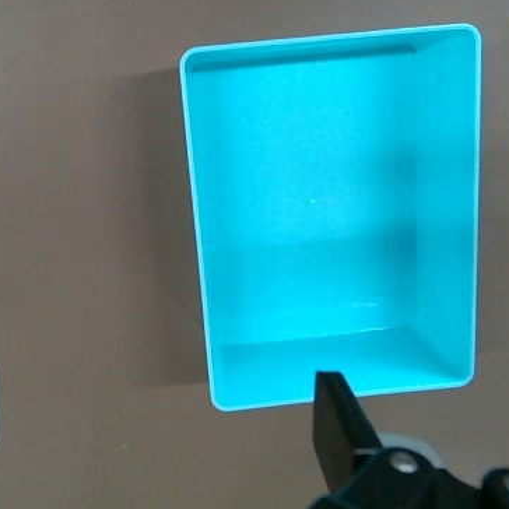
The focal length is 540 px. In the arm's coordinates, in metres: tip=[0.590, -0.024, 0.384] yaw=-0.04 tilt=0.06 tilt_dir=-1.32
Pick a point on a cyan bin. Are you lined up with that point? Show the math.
Cyan bin: at (197, 213)
Going straight down, the gripper lands at: (174, 179)
Offset right in the image: about 0.021 m
Offset up in the image: about -0.017 m
Image right, in the arm's axes = (cos(yaw), sin(yaw)) = (cos(-0.04), sin(-0.04)) = (0.999, -0.040)
Image up, in the arm's axes = (-sin(yaw), cos(yaw)) = (0.040, 0.999)
Move = offset right * image right + offset up * image up = 0.021 * (0.999, -0.040) + (-0.017) * (0.040, 0.999) = (0.020, -0.018) m
Target = tip + move = (0.590, -0.024) + (0.020, -0.018) = (0.610, -0.042) m
Distance to move = sqrt(0.020^2 + (-0.018)^2) = 0.027 m
Lined up (within 0.02 m)? 0.027 >= 0.02, so no
